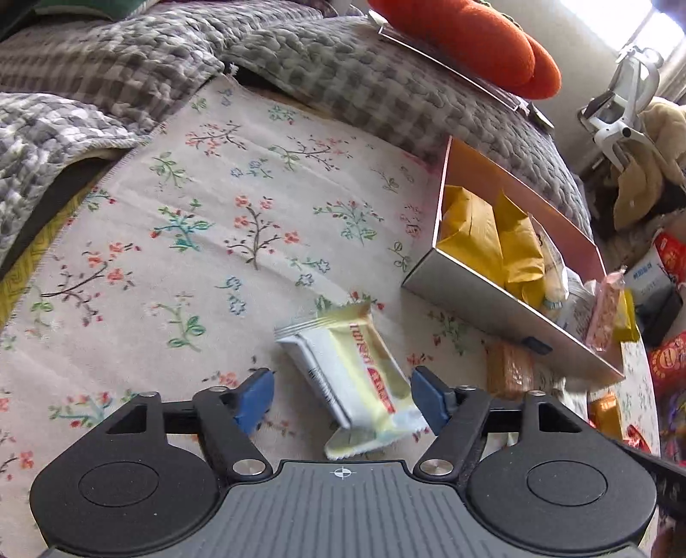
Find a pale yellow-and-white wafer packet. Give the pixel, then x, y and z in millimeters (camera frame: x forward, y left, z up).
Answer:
[358,379], at (162, -7, -43)

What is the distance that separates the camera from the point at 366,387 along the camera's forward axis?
0.531ft

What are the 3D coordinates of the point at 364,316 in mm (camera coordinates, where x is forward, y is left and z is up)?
(191, -12, -12)

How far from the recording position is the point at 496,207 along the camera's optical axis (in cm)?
25.5

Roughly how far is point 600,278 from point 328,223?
33.7 centimetres

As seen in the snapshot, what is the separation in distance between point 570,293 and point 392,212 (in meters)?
0.177

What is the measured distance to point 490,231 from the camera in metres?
0.228

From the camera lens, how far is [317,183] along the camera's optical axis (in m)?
0.246

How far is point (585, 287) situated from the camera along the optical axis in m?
0.240

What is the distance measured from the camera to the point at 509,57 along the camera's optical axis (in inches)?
11.71

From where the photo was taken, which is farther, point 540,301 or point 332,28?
point 332,28

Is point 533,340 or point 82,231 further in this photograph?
point 533,340

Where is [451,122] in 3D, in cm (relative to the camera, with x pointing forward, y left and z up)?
(31.2, -12.3, 19.8)

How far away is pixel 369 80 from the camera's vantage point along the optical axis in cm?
29.7

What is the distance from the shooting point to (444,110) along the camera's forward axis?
1.013 ft

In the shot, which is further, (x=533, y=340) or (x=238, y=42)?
(x=238, y=42)

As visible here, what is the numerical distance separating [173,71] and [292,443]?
298 mm

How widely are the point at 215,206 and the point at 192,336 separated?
9.4cm
